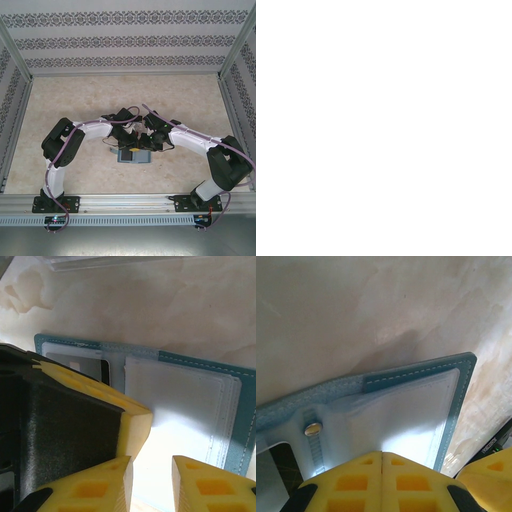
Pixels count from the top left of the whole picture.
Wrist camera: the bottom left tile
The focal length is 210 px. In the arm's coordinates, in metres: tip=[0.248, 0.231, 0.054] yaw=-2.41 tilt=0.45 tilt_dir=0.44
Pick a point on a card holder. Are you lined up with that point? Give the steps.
Card holder: at (255, 405)
Where the gripper would land: (181, 421)
Error right in the image ≈ 0.040 m
Error up in the image ≈ 0.018 m
Image right, in the arm's axes = (cos(yaw), sin(yaw)) = (cos(-2.41), sin(-2.41)) = (-0.744, -0.668)
Image up, in the arm's axes = (-sin(yaw), cos(yaw)) = (0.668, -0.744)
Move = error right × image right + error up × image up = 0.040 × (-0.744, -0.668) + 0.018 × (0.668, -0.744) = (-0.018, -0.040) m
Target = tip + move = (0.248, 0.231) + (-0.018, -0.040) = (0.230, 0.191) m
Distance to move = √((-0.018)² + (-0.040)²) = 0.044 m
Lined up (within 0.02 m)? 0.044 ≥ 0.02, so no
